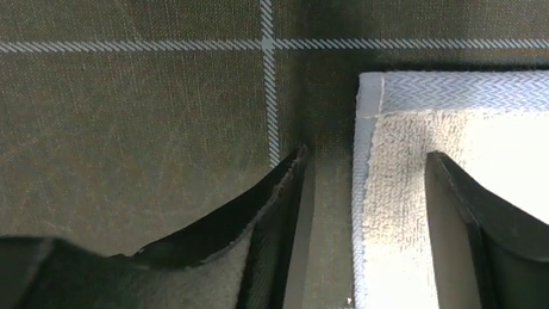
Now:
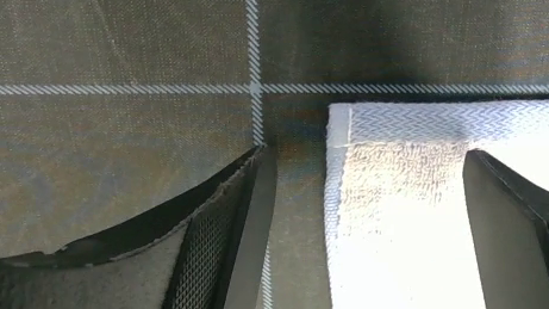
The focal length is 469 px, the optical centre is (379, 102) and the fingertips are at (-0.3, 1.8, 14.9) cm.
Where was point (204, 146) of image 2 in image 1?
[213, 106]
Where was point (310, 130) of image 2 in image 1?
[325, 89]
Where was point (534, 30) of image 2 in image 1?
out of view
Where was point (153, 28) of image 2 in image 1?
out of view
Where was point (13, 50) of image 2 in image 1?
[6, 3]
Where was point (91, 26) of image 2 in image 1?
out of view
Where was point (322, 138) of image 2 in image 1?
[340, 100]
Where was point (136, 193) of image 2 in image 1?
[143, 158]
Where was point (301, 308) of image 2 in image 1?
[316, 275]
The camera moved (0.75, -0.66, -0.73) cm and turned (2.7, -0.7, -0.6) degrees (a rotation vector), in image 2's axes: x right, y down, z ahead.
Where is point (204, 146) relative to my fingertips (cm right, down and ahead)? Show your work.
In image 1: (213, 106)
Lens distortion: small
Corrected for the turn = (213, 106) rotated by (-2.7, 0.7, 0.6) degrees = (219, 126)
Parallax in y = 126 - 146 = -20 px
Pixels from centre = 126 - 102 = 24 px
Depth = (focal length * move down - pixels from centre * move ahead) / parallax = (469 * (-0.66) - 24 * (-0.73)) / (-20) = (-309.54 - (-17.52)) / (-20) = -292.02 / (-20) = 14.6 cm
Right of the camera = (x - centre x) * depth / focal length = (204 - 379) * 14.6 / 469 = -5.4 cm
Down from the camera = (y - centre y) * depth / focal length = (146 - 102) * 14.6 / 469 = 1.4 cm
Offset = (right, down, depth) - fingertips = (-5.4, 1.4, 14.6) - (-0.3, 1.8, 14.9) = (-5.1, -0.4, -0.3) cm
Between the fingers? no
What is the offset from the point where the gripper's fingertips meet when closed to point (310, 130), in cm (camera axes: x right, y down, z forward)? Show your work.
In image 1: (325, 89)
Lens distortion: small
Corrected for the turn = (325, 89) rotated by (-2.7, 0.7, 0.6) degrees = (331, 111)
Parallax in x = 331 - 310 = 21 px
Pixels from centre = 331 - 379 = -48 px
Depth = (focal length * move right - pixels from centre * move ahead) / parallax = (469 * 0.75 - (-48) * (-0.73)) / 21 = (351.75 - 35.04) / 21 = 316.71 / 21 = 15.1 cm
Right of the camera = (x - centre x) * depth / focal length = (310 - 379) * 15.1 / 469 = -2.2 cm
Down from the camera = (y - centre y) * depth / focal length = (130 - 102) * 15.1 / 469 = 0.9 cm
Offset = (right, down, depth) - fingertips = (-2.2, 0.9, 15.1) - (-0.3, 1.8, 14.9) = (-1.9, -0.9, 0.2) cm
Between the fingers? maybe
